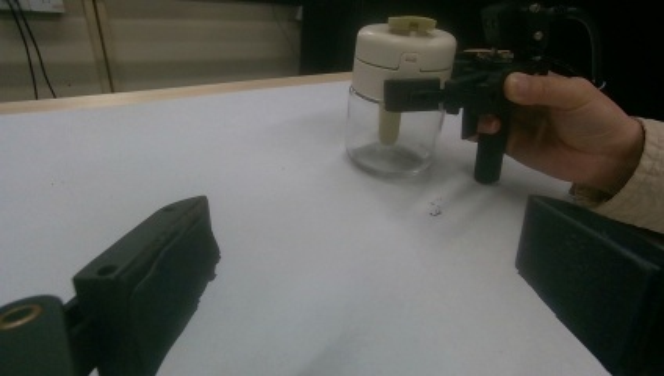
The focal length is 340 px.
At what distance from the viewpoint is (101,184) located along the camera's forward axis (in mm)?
242

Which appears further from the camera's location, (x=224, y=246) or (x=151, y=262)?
(x=224, y=246)

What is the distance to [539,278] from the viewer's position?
86 millimetres

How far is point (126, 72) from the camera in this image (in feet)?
4.333

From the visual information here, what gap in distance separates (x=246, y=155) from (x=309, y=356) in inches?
7.67

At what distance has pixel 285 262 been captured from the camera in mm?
205

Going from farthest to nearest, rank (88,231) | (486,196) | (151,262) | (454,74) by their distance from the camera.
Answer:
(486,196) → (454,74) → (88,231) → (151,262)

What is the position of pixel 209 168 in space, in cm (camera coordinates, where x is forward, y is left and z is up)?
(27.9, 10.1, 1.6)

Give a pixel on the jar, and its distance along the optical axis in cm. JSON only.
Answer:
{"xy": [403, 60], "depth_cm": 25.2}

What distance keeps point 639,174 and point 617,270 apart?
26.3 centimetres

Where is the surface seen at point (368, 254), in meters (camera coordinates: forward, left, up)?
(0.222, -0.024, -0.043)

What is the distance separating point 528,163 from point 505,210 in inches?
2.00

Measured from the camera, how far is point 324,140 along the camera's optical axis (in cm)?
35.6

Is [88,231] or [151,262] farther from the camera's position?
[88,231]

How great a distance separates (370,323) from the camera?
0.584 ft

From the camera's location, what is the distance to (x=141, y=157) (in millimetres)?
279

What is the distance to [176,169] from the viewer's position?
0.888ft

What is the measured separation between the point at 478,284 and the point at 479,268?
0.050 ft
